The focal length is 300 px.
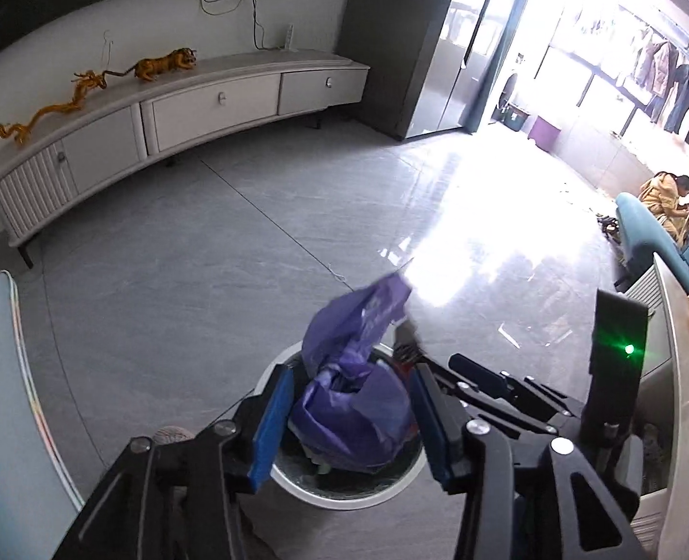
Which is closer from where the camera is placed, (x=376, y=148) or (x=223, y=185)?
(x=223, y=185)

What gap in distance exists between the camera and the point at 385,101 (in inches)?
56.38

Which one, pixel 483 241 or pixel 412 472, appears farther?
pixel 483 241

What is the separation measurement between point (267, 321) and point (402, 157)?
3.727 ft

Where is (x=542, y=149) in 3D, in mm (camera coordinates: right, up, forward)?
(2231, 1515, 2606)

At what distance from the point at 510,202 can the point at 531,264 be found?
0.494 metres

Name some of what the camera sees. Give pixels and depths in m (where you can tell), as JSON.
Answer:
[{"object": "sofa", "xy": [646, 238]}, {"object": "crumpled purple plastic bag", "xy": [356, 403], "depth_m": 0.098}, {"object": "round white trash bin", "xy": [341, 495], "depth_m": 0.314}, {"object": "low white cabinet", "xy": [670, 379]}, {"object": "long white TV cabinet", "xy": [172, 112], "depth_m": 0.809}]

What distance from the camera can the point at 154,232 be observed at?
82.5 cm

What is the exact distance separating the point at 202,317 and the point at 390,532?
66.6cm

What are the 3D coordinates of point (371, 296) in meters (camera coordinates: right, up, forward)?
(0.011, -0.007, 0.123)

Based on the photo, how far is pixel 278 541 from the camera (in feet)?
1.313

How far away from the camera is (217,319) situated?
2.266 ft

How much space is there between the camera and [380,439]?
0.093m

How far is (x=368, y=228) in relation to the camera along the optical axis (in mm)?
1007

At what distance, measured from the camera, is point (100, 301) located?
2.085 ft

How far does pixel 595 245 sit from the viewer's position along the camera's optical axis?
1.454 m

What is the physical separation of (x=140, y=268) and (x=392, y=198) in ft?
3.111

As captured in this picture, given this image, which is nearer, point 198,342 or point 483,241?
point 198,342
